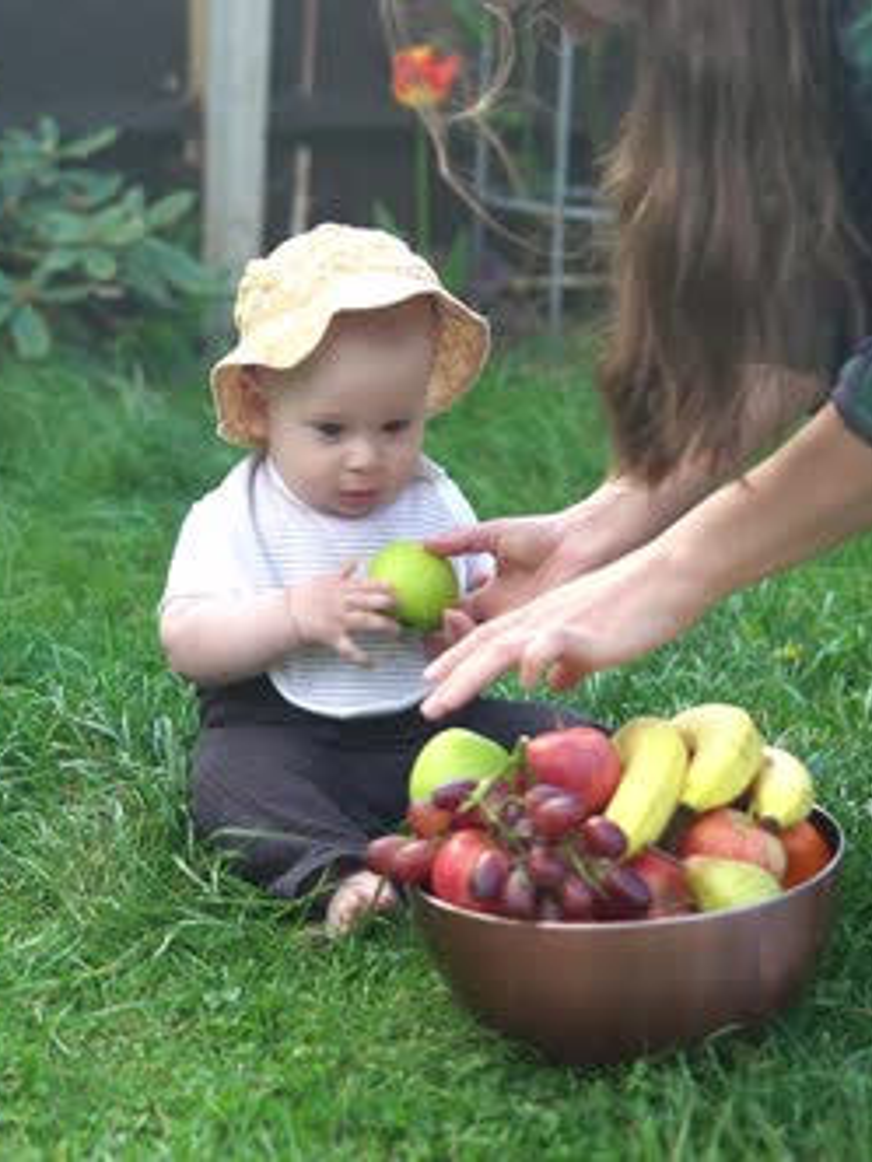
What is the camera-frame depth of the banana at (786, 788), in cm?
241.6
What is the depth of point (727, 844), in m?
2.367
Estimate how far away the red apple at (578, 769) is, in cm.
237.9
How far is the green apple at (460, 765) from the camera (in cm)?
252.3
